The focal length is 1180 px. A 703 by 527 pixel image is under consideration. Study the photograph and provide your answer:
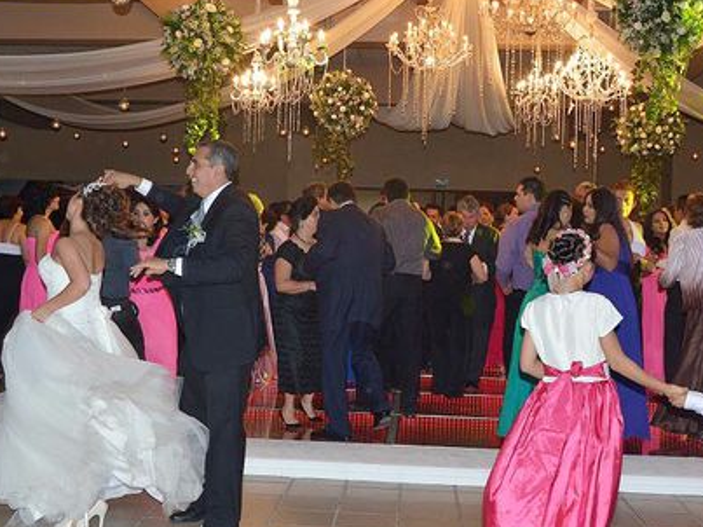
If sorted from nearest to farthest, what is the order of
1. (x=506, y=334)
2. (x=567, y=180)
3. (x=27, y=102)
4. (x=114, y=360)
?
(x=114, y=360)
(x=506, y=334)
(x=27, y=102)
(x=567, y=180)

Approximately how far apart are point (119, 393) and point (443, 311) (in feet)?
14.5

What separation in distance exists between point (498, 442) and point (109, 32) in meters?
7.80

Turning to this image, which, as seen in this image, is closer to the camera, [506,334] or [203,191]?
[203,191]

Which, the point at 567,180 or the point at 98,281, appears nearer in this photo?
the point at 98,281

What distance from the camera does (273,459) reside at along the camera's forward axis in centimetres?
670

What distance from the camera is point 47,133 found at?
23.4m

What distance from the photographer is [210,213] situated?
536 cm

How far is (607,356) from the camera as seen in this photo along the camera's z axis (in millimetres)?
4626

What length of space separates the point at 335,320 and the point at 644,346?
2.81 meters

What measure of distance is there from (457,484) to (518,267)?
2.37 meters

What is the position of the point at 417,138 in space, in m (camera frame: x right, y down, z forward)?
(1.25, -2.35, 22.27)

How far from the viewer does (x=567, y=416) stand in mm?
4687

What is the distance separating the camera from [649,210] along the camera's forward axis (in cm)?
1034

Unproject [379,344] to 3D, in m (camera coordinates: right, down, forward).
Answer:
(0.21, 0.62, 9.09)

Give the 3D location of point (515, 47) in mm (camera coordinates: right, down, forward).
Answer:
(1815, -2387, 13141)

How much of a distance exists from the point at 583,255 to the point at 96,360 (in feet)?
7.64

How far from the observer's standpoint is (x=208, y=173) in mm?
5376

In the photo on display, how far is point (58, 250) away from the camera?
5514 millimetres

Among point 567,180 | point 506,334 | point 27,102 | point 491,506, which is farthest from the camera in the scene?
point 567,180

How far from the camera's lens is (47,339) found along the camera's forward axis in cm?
543

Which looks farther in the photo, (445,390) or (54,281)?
(445,390)

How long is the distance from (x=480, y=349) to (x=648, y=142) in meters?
2.16
